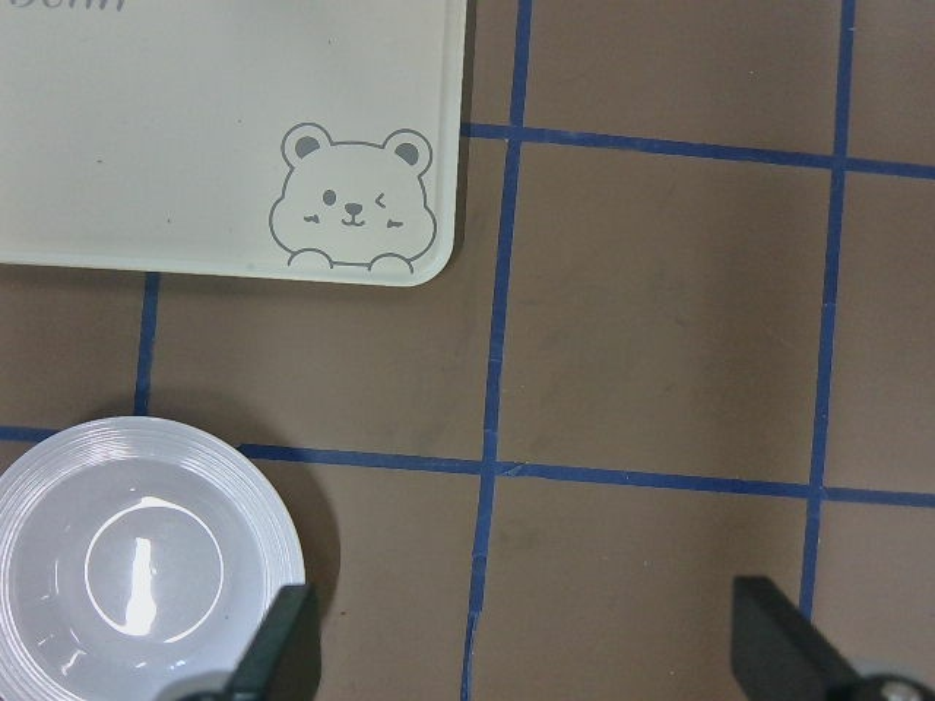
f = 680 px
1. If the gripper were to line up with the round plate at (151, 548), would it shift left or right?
left
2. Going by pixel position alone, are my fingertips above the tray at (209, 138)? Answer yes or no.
No
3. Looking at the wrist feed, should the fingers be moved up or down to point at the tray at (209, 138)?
up
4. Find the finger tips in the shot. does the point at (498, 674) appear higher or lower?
Lower
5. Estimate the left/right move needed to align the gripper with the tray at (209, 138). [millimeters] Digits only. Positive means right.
-195
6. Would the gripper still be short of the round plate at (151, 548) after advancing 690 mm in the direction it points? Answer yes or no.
No
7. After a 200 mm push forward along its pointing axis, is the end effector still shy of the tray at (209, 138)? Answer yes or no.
Yes
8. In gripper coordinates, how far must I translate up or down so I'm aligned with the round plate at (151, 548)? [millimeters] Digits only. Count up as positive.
-113
